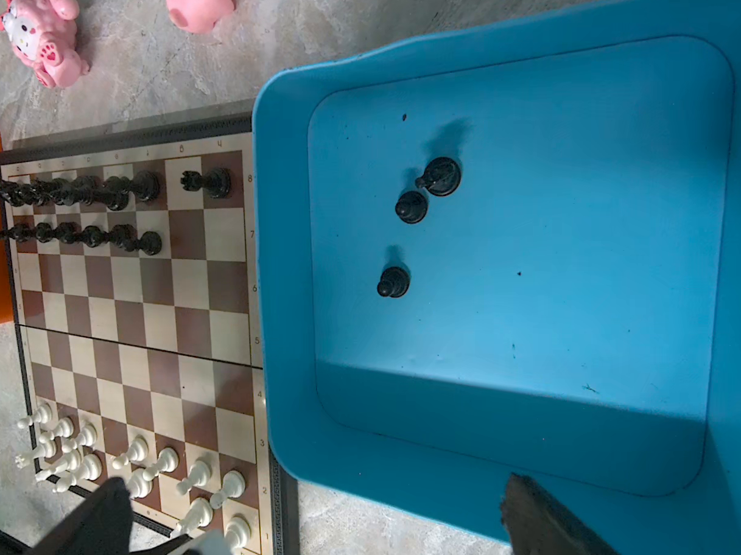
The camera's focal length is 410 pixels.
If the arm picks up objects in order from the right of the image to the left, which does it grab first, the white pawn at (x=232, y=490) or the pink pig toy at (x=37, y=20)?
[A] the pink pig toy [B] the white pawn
B
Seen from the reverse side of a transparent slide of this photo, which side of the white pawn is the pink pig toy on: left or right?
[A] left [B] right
B
